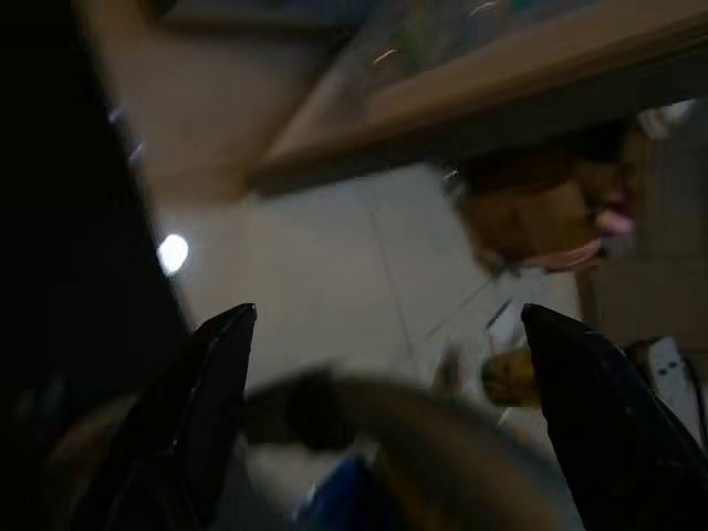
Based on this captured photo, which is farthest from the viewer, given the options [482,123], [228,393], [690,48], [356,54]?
[356,54]

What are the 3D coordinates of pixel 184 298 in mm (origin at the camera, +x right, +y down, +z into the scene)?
(-287, 53, 745)

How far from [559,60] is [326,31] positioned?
65.4 centimetres

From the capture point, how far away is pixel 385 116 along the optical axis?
0.543 m

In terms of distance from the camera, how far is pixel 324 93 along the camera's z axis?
2.566ft

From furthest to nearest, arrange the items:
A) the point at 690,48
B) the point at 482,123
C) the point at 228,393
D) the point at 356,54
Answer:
the point at 356,54
the point at 482,123
the point at 690,48
the point at 228,393

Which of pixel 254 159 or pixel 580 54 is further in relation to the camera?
pixel 254 159

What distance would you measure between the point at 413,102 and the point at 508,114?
0.409 ft

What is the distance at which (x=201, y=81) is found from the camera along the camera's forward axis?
2.612 feet

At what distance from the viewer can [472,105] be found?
0.443 meters

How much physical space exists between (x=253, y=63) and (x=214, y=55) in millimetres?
79

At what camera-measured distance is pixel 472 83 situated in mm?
454

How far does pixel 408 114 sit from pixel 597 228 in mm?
818

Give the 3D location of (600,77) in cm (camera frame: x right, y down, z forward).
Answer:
(20.6, -15.8, 36.7)

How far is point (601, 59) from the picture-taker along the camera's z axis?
361 mm

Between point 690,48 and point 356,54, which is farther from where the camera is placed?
point 356,54

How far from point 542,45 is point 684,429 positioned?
43.2cm

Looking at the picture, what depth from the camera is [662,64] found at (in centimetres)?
33.8

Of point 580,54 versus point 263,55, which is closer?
point 580,54

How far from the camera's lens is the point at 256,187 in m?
0.829

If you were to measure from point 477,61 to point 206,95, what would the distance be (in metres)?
0.528

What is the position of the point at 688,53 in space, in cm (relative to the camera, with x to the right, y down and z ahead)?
(24.8, -15.8, 32.4)

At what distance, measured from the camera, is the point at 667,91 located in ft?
1.162
